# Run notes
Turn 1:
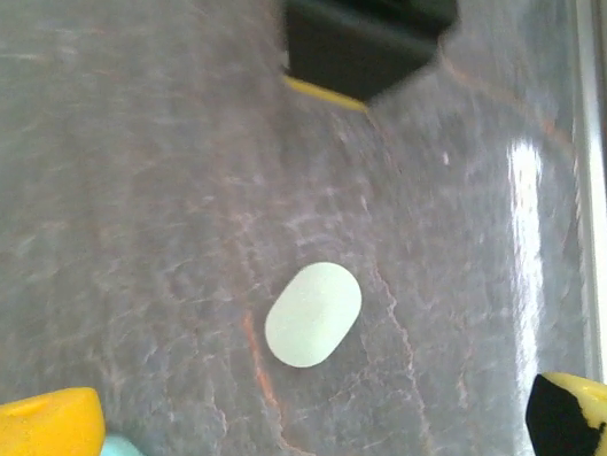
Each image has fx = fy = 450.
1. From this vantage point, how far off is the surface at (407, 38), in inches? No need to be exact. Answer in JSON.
{"value_in": 6}
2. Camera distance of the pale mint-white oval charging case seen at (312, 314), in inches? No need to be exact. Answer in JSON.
{"value_in": 9}
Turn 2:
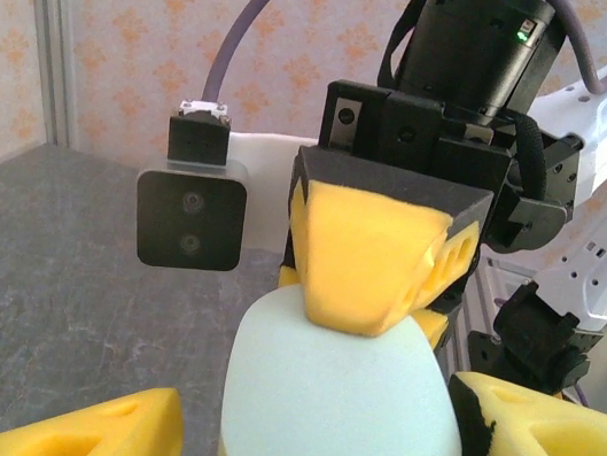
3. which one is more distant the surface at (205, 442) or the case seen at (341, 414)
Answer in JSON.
{"value": "surface at (205, 442)"}
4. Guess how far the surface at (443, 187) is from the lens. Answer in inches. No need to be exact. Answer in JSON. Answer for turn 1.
{"value_in": 11}
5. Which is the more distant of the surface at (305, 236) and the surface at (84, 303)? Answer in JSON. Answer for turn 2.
{"value": "surface at (84, 303)"}
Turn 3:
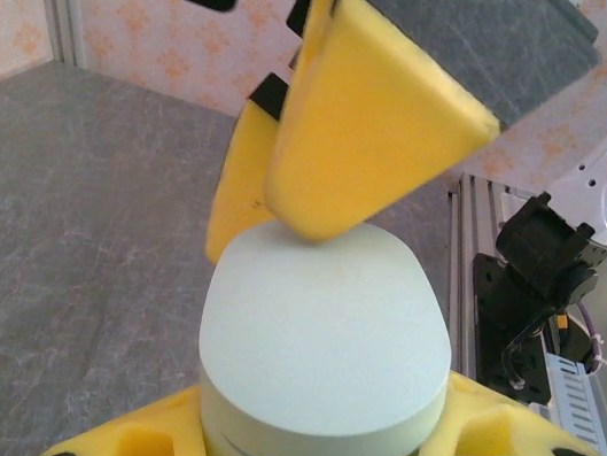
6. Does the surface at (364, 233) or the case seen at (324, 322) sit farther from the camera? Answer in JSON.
{"value": "surface at (364, 233)"}
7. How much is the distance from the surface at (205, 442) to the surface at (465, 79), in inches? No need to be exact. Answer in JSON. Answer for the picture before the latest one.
{"value_in": 14}
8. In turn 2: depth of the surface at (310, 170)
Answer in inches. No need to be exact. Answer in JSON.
{"value_in": 5}
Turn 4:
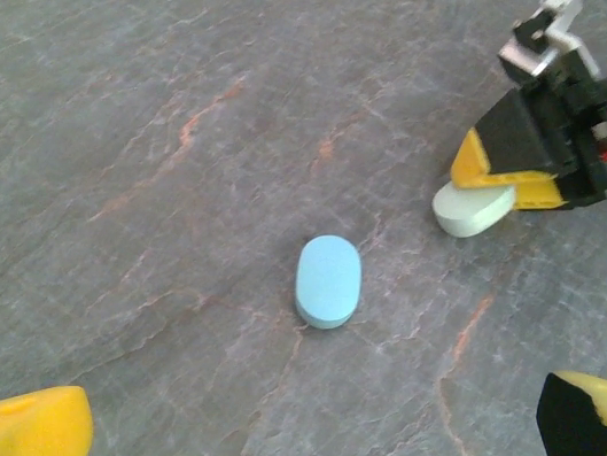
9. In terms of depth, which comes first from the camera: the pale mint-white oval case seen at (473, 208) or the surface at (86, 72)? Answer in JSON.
{"value": "pale mint-white oval case seen at (473, 208)"}
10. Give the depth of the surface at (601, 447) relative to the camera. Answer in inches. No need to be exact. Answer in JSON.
{"value_in": 3}
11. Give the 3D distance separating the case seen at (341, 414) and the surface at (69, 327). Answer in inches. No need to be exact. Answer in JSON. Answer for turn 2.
{"value_in": 19}
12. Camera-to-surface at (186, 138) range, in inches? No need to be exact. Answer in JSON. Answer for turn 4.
{"value_in": 14}
